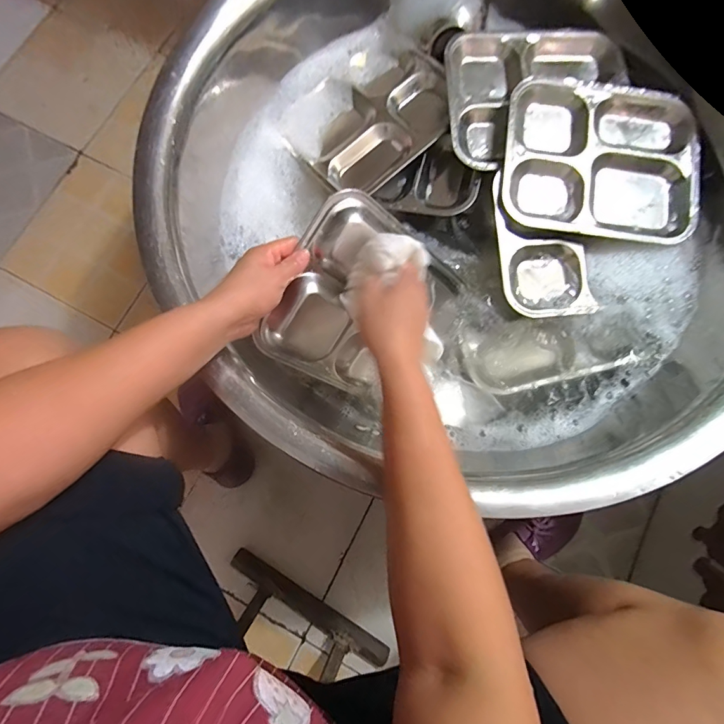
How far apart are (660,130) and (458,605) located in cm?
64.1

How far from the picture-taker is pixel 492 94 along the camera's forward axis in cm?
57.5

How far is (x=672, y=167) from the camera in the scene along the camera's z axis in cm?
53.4

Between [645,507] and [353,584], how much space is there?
522 mm

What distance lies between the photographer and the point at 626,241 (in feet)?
1.747

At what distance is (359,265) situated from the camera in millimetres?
436

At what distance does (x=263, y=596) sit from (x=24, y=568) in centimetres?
44.1

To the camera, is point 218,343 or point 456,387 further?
point 456,387

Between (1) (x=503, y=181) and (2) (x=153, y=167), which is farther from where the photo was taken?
(1) (x=503, y=181)

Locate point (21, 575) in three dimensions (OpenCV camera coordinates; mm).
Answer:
(-261, 164, 316)

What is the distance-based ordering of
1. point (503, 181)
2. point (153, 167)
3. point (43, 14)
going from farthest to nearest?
point (43, 14)
point (503, 181)
point (153, 167)

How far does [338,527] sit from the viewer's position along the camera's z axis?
73.9 centimetres

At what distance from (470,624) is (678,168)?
23.82 inches

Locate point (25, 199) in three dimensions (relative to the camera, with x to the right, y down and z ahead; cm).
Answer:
(-74.0, -35.8, 90.5)

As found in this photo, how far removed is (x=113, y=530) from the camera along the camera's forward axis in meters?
0.361

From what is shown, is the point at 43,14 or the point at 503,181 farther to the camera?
the point at 43,14

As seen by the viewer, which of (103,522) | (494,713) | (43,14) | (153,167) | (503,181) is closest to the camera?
(494,713)

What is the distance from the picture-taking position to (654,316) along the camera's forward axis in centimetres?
52.0

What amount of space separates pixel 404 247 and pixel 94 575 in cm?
40.6

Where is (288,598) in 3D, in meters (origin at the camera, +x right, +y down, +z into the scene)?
(-0.125, 0.405, 0.704)

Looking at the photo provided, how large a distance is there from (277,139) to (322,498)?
593 millimetres

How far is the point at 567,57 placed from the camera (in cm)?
58.2

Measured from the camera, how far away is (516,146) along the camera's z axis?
525 mm
